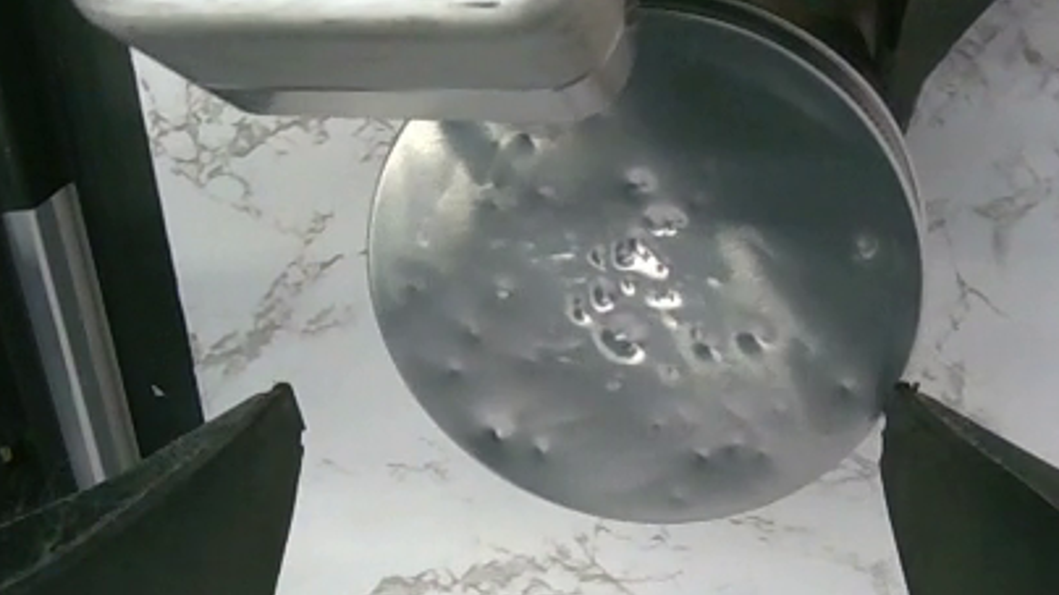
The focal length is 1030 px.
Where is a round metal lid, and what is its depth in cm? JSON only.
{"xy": [648, 305], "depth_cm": 15.3}
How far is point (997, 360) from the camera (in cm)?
26.0
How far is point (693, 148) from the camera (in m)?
0.143
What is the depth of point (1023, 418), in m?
0.266
